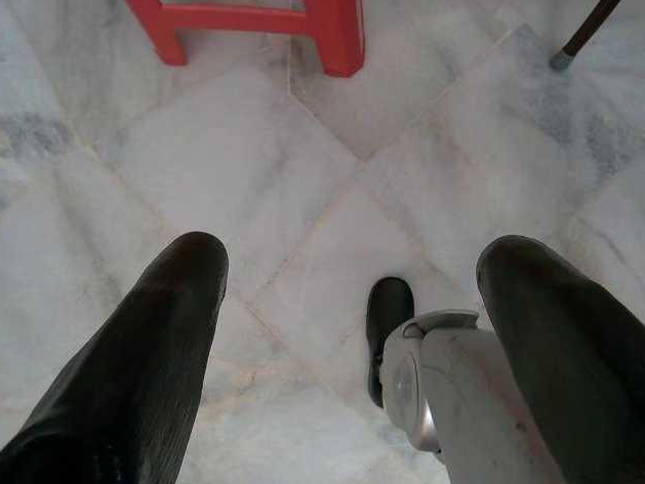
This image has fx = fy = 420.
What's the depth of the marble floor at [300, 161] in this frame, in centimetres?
Around 64.6 centimetres.
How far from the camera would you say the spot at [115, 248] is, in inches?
Around 26.0 inches.
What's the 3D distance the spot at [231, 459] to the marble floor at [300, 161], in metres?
Around 0.475 metres.
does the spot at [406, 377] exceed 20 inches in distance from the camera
No.
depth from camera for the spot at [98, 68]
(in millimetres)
Around 680 millimetres.
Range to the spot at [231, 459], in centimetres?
Around 63.4 centimetres.
